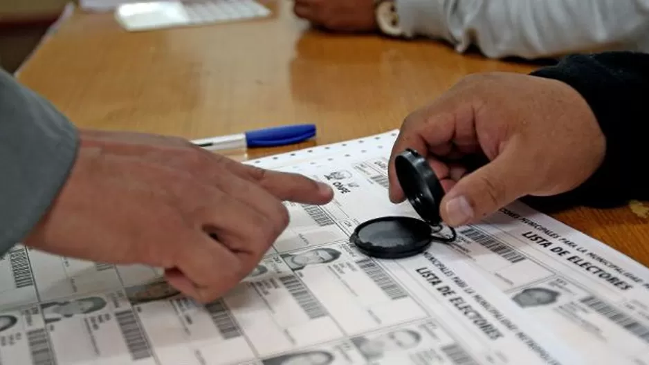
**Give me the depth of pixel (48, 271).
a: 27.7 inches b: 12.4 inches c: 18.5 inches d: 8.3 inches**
a

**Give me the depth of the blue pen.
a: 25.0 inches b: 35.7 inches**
b

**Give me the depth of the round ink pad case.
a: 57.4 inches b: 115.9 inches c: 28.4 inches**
c

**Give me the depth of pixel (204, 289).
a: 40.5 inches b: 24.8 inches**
b

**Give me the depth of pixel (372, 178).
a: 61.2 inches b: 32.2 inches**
b

